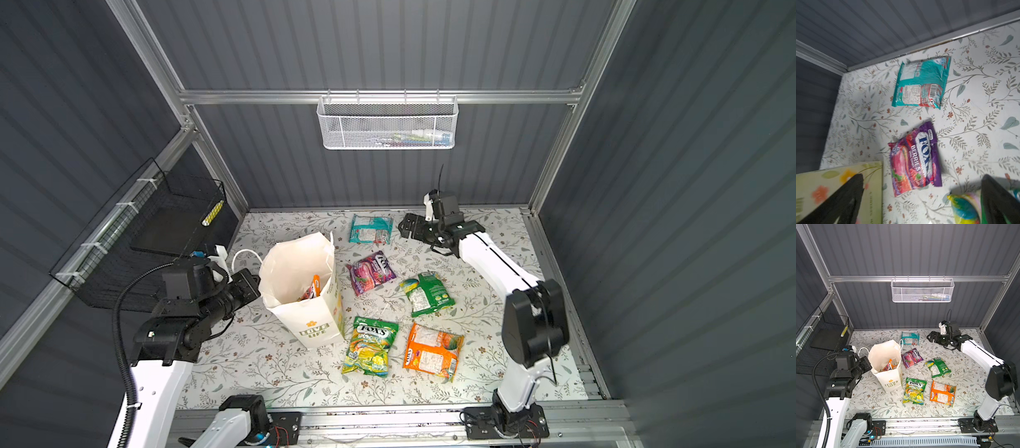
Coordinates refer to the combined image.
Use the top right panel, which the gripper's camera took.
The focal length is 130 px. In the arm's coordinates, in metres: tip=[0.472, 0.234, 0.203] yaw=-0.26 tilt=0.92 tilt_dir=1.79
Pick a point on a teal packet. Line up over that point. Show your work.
Teal packet: at (922, 83)
Spot straight below the gripper: (971, 163)
Gap right in the picture ≈ -0.094 m
Gap up in the picture ≈ 0.181 m
Picture right, in the arm's axes = (cos(yaw), sin(yaw)) = (cos(-0.26), sin(-0.26)) = (0.966, -0.257)
Picture up, in the arm's axes = (-sin(yaw), cos(yaw)) = (0.257, 0.966)
Move = gap right × picture right + gap up × picture up = -0.094 × (0.966, -0.257) + 0.181 × (0.257, 0.966) = (-0.044, 0.199) m
Target = tip + move = (0.472, 0.234) + (-0.044, 0.199) = (0.428, 0.433) m
Distance to move = √((-0.044)² + 0.199²) = 0.204 m
Lined up already (within 0.02 m)? 0.204 ≥ 0.02, so no
